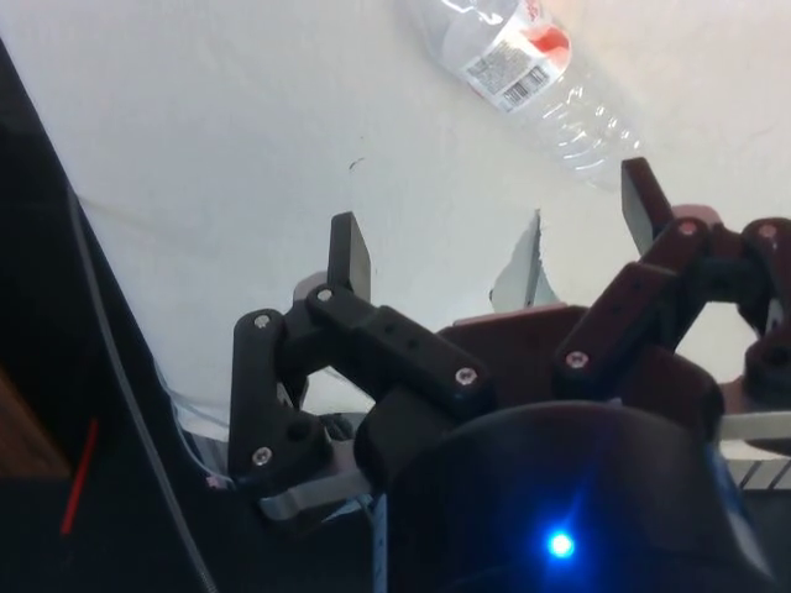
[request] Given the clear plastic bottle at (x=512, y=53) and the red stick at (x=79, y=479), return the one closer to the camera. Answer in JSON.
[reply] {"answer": "clear plastic bottle"}
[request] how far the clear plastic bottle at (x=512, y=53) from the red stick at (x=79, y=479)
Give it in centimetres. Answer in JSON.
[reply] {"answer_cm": 89.9}
